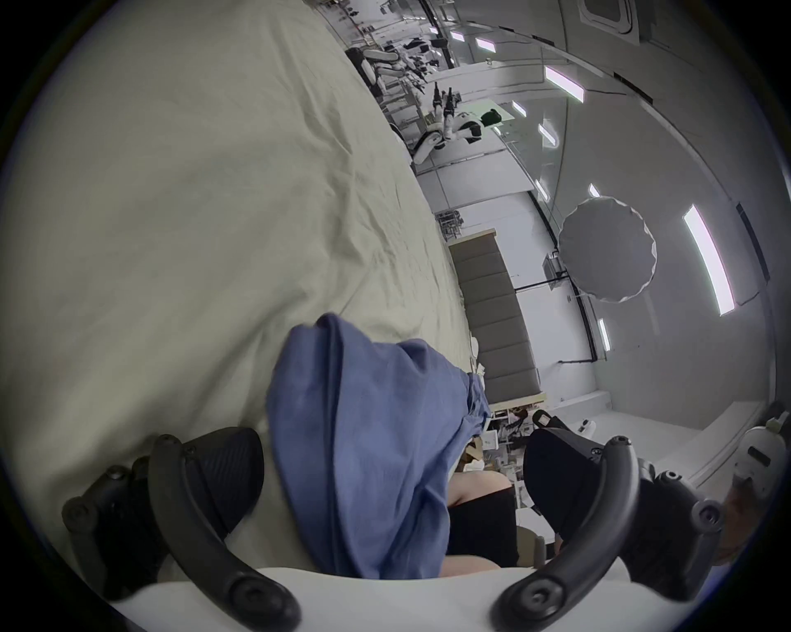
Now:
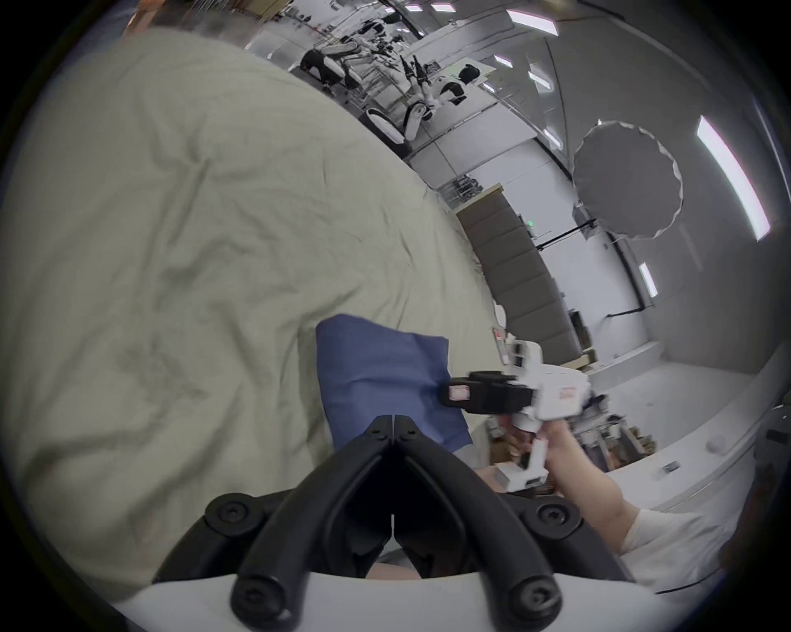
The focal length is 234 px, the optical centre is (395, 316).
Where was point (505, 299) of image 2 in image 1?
[479, 333]
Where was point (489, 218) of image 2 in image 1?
[478, 257]
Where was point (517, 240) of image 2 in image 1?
[501, 282]
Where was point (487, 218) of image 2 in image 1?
[477, 257]
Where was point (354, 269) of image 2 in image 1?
[420, 293]
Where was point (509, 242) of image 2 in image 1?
[492, 283]
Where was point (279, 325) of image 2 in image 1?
[401, 334]
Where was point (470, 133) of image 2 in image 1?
[471, 171]
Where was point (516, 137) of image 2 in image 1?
[515, 187]
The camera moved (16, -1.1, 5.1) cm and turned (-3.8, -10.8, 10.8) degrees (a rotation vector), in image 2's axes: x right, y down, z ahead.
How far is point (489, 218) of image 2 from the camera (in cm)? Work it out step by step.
Same point in image 1: (478, 257)
Lens distortion: too large to triangulate
Depth ≈ 129.5 cm
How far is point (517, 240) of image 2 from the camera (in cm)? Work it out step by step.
Same point in image 1: (501, 282)
Lens distortion: too large to triangulate
Depth ≈ 117.6 cm
